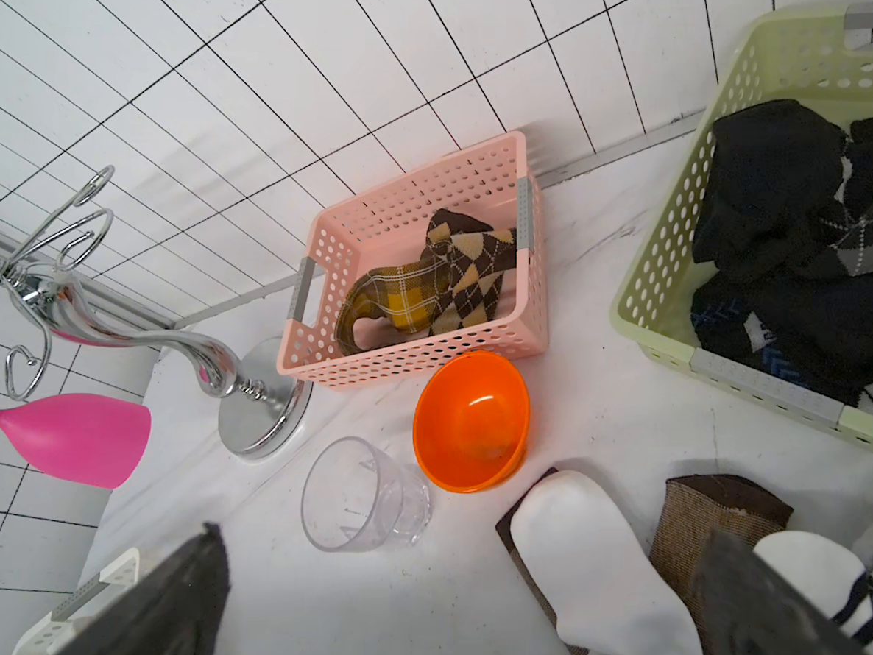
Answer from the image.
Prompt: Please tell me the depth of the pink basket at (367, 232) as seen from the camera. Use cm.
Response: 65.6 centimeters.

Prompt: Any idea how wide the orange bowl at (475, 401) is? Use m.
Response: I'd put it at 0.100 meters.

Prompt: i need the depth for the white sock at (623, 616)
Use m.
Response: Somewhere near 0.298 meters.

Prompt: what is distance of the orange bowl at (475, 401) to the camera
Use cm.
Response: I'd say 45.7 centimeters.

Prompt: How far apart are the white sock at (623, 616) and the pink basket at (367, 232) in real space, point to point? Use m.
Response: About 0.489 meters, straight-line.

